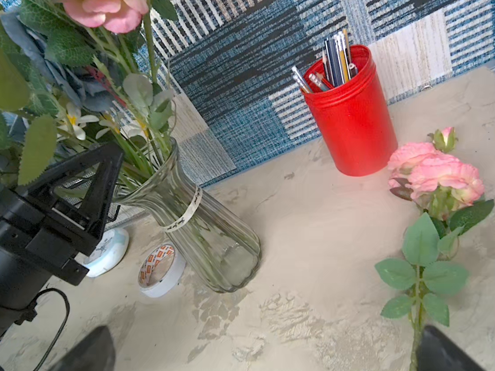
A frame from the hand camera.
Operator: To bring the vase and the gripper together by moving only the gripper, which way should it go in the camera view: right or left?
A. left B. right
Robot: A.
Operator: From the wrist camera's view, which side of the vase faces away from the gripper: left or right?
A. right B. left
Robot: B.
